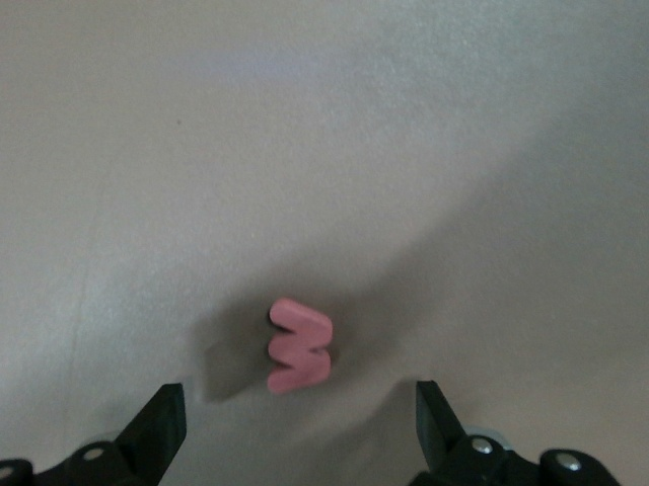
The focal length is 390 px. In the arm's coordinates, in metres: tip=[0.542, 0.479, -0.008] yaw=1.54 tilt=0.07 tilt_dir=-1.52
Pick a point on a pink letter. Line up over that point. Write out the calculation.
Pink letter: at (300, 345)
Going straight down, the gripper lands at: (300, 387)
Offset right in the picture ≈ 0.002 m
Offset up in the picture ≈ 0.023 m
Picture right, in the arm's axes = (cos(yaw), sin(yaw)) = (cos(1.54), sin(1.54)) = (0.031, 1.000)
Picture up, in the arm's axes = (-sin(yaw), cos(yaw)) = (-1.000, 0.031)
Move = offset right · picture right + offset up · picture up = 0.002 · (0.031, 1.000) + 0.023 · (-1.000, 0.031) = (-0.023, 0.003) m
Goal = tip + move = (0.542, 0.479) + (-0.023, 0.003) = (0.519, 0.482) m
Length of the move = √((-0.023)² + 0.003²) = 0.023 m
Already lined up (within 0.02 m)? 0.023 ≥ 0.02, so no
